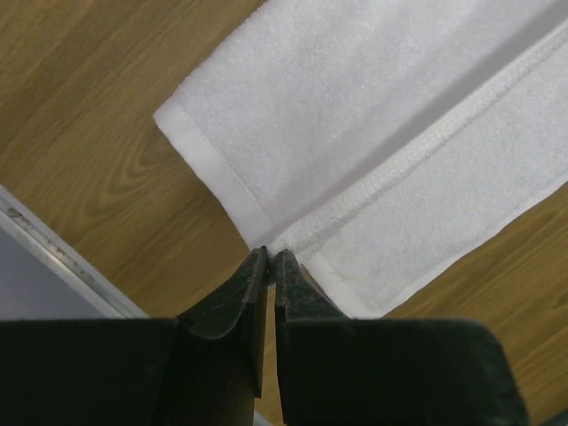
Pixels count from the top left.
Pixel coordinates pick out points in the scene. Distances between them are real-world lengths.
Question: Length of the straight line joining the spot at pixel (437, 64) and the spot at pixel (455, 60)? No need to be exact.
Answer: approx. 1 cm

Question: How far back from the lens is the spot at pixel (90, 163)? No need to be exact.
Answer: approx. 21 cm

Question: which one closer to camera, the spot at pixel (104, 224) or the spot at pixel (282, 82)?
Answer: the spot at pixel (282, 82)

